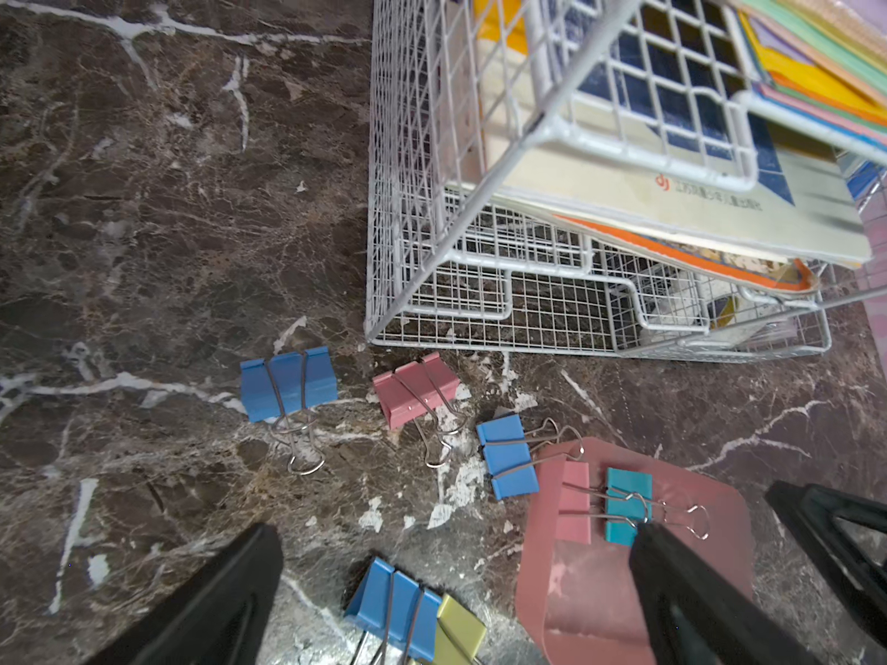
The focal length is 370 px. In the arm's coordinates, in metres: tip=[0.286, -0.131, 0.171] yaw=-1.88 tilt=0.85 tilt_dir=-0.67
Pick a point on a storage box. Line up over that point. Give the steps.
Storage box: at (587, 576)
Where the gripper would land: (362, 492)
Gap right in the image ≈ 0.169 m
Gap up in the image ≈ -0.059 m
Image right, in the arm's axes = (cos(yaw), sin(yaw)) = (cos(-1.88), sin(-1.88)) = (-0.304, -0.953)
Image up, in the arm's axes = (-sin(yaw), cos(yaw)) = (0.953, -0.304)
Move = gap right × image right + gap up × image up = 0.169 × (-0.304, -0.953) + (-0.059) × (0.953, -0.304) = (-0.108, -0.143) m
Goal = tip + move = (0.286, -0.131) + (-0.108, -0.143) = (0.178, -0.274) m
Length of the move = √((-0.108)² + (-0.143)²) = 0.179 m
Lined up already (within 0.02 m)? 0.179 ≥ 0.02, so no
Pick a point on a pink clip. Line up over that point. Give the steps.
Pink clip: at (414, 391)
Where the gripper would land: (362, 492)
Gap right in the image ≈ 0.025 m
Gap up in the image ≈ 0.057 m
Image right, in the arm's axes = (cos(yaw), sin(yaw)) = (cos(-1.88), sin(-1.88)) = (-0.304, -0.953)
Image up, in the arm's axes = (-sin(yaw), cos(yaw)) = (0.953, -0.304)
Move = gap right × image right + gap up × image up = 0.025 × (-0.304, -0.953) + 0.057 × (0.953, -0.304) = (0.047, -0.041) m
Goal = tip + move = (0.286, -0.131) + (0.047, -0.041) = (0.333, -0.172) m
Length of the move = √(0.047² + (-0.041)²) = 0.062 m
Lined up already (within 0.02 m)? 0.062 ≥ 0.02, so no
